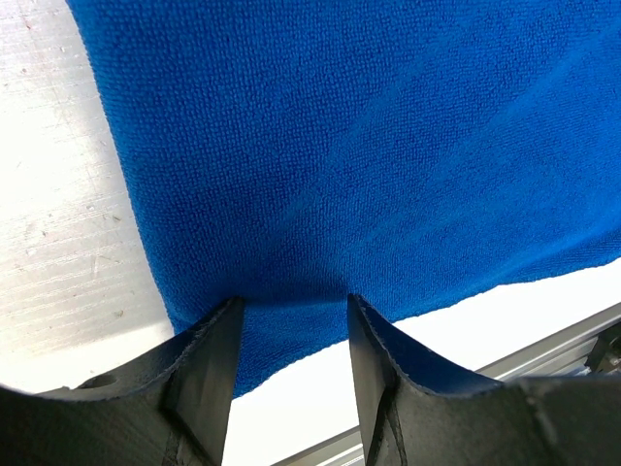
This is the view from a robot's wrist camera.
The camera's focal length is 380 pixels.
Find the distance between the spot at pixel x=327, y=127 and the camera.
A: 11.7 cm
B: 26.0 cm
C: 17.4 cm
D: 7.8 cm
A
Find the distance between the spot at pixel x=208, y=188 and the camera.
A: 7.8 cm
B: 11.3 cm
B
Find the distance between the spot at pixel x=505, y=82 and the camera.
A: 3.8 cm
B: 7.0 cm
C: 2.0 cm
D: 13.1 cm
D
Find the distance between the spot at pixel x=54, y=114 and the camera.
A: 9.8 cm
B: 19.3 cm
A
